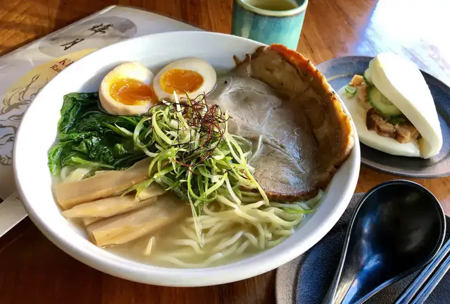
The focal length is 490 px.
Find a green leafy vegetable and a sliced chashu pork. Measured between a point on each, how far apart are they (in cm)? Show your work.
Green leafy vegetable: at (93, 137), depth: about 33.9 cm
Sliced chashu pork: at (287, 121), depth: about 35.7 cm
Gap across the image: about 13.7 cm
Depth gap = 35.7 - 33.9 = 1.8 cm
Straight-line distance = sqrt(gap across the image^2 + depth gap^2) = sqrt(13.7^2 + 1.8^2) = 13.8 cm
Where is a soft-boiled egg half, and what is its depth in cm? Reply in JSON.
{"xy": [185, 79], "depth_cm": 37.8}
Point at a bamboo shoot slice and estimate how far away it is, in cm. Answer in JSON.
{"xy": [115, 205], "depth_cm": 28.8}
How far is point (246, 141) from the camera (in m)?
0.347
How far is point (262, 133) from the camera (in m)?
0.350
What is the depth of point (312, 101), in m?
0.350
